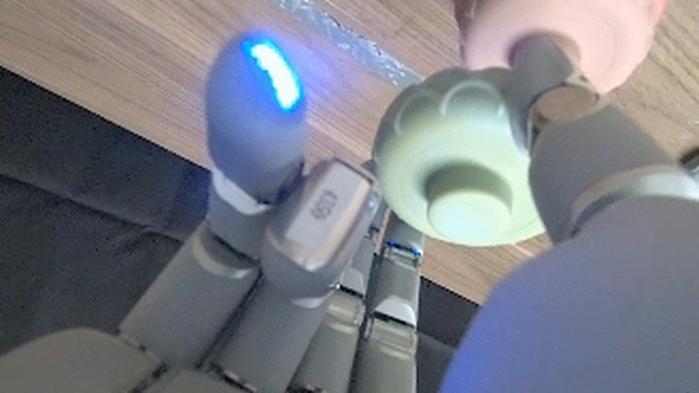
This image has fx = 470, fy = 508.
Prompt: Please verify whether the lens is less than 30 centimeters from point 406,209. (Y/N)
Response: Y

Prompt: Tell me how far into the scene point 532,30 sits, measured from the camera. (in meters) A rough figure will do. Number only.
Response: 0.20

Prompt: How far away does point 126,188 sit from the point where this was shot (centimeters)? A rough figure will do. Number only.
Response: 47

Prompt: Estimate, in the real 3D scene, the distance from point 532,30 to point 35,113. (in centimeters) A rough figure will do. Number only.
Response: 44

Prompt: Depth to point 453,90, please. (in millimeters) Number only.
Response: 125

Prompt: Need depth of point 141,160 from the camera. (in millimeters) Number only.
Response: 484

